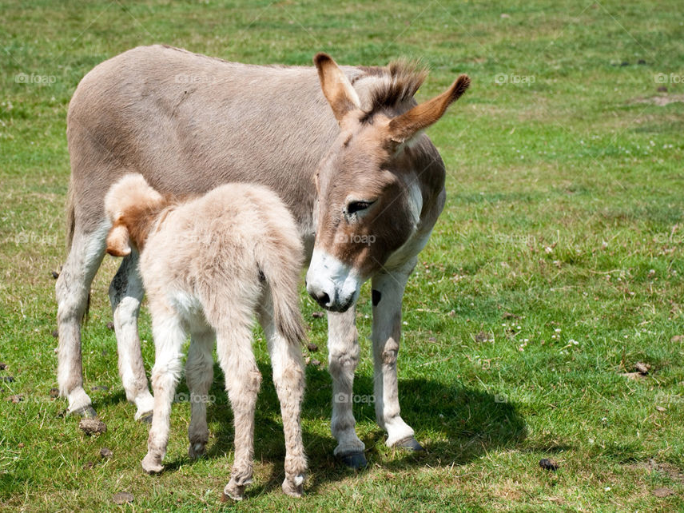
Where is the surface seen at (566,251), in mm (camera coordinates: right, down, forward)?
(2374, -55, 16613)

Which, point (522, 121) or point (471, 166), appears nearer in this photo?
point (471, 166)

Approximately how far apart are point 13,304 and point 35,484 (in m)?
6.03

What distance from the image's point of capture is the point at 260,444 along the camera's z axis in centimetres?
1012

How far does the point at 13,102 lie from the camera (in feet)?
109

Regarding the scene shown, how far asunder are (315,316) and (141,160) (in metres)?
3.55

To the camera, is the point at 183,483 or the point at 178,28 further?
the point at 178,28

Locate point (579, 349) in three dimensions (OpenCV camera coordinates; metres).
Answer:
(1.95, 0.76, 12.88)

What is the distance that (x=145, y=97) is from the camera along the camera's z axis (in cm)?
1153

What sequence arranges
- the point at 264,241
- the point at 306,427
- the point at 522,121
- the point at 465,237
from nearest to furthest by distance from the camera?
the point at 264,241 < the point at 306,427 < the point at 465,237 < the point at 522,121

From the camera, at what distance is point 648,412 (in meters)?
10.8

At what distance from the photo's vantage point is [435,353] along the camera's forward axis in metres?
13.0

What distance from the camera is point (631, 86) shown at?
3945 cm

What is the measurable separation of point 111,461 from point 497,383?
3.55 metres

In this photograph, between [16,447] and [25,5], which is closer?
[16,447]

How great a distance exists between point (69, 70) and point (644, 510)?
30657 millimetres

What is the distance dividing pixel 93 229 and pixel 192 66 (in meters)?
1.45

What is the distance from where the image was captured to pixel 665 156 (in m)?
28.8

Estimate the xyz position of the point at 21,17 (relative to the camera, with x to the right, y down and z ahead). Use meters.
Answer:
(-9.40, -7.01, 46.05)

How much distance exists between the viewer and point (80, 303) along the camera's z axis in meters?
11.7

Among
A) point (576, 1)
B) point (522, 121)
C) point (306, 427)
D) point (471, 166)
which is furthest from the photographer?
point (576, 1)

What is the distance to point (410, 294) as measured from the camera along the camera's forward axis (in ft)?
50.2

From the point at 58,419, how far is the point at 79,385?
614 millimetres
